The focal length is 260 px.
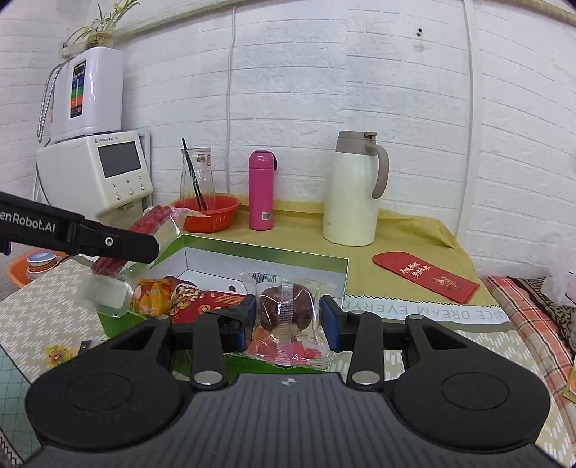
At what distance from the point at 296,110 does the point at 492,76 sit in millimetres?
583

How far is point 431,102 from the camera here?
1.858 ft

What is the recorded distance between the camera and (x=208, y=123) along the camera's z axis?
719 mm

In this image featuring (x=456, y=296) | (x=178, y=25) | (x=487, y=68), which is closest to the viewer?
(x=456, y=296)

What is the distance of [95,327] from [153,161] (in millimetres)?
663

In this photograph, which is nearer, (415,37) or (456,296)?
(456,296)

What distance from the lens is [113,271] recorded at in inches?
5.14

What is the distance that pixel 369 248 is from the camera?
598 millimetres

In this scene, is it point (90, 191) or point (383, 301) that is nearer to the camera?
point (383, 301)

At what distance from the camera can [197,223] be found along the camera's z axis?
0.63 metres

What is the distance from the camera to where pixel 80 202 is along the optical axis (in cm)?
62.8

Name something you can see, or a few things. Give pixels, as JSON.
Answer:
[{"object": "clear-wrapped brown cake", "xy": [284, 310]}, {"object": "small yellow snack", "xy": [56, 355]}]

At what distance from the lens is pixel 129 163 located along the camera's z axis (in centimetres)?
70.8

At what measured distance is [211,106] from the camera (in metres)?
0.70

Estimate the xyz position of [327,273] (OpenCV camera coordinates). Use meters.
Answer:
(0.056, 0.058, 0.384)

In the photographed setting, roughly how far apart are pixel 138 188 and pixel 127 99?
351mm

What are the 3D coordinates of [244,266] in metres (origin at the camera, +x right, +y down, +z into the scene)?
(-0.070, 0.053, 0.420)

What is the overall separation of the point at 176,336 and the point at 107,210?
722 millimetres
